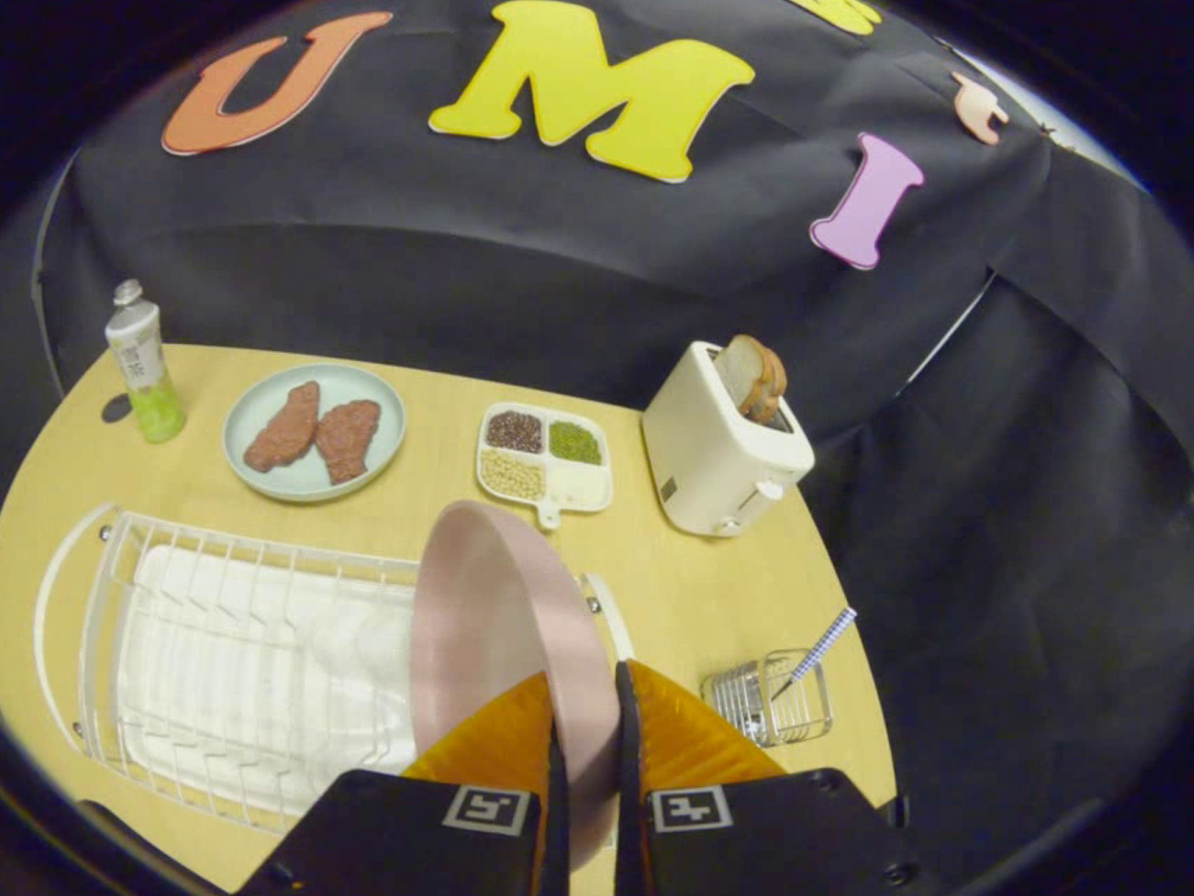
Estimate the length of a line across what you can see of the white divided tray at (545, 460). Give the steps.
Physical size ≈ 16.5 cm
Edges: (475, 458), (610, 476)
Size in the image = √((610 - 475)² + (476 - 458)²) = 136 px
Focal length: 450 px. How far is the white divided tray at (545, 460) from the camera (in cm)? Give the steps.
Depth = focal length × physical size / size in the image = 450 × 16.5 / 136 = 54.6 cm
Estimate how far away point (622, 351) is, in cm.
69.3
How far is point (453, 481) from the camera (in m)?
0.47
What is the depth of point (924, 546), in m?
0.76
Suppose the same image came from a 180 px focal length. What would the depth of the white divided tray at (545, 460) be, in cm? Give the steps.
Depth = focal length × physical size / size in the image = 180 × 16.5 / 136 = 21.8 cm
